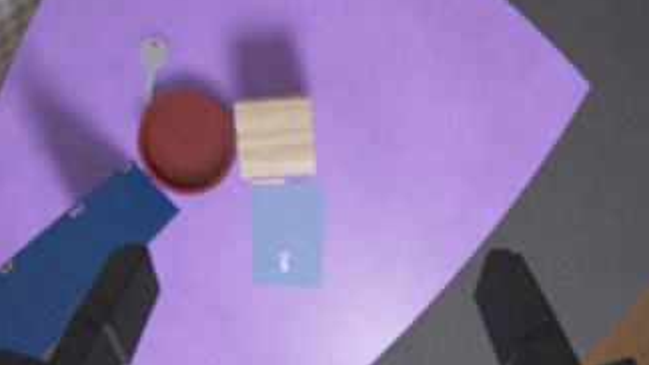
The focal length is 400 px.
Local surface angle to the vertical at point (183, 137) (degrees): 90
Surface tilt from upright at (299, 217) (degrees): 90
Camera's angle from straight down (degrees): 15
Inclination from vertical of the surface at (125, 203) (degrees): 27
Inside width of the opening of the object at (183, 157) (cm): 6.6
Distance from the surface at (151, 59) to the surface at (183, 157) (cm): 7.5
